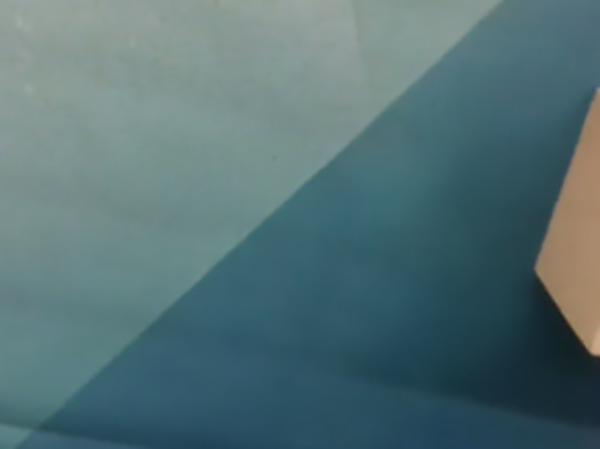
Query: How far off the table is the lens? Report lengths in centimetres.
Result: 27.6
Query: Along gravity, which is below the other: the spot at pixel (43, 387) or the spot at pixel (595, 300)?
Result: spot at pixel (43, 387)
